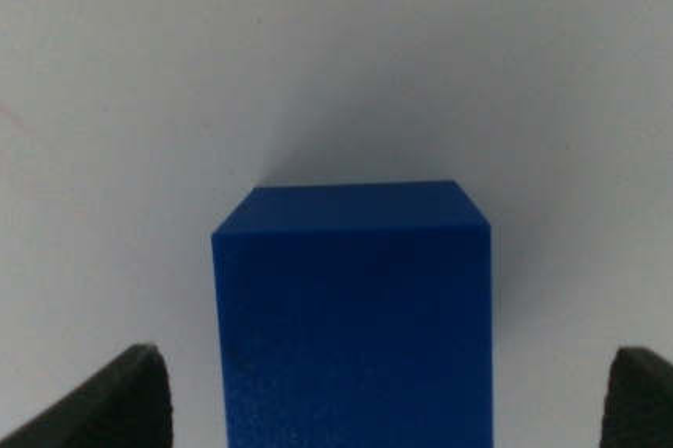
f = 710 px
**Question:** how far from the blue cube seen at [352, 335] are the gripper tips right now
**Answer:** about 0.7 inches

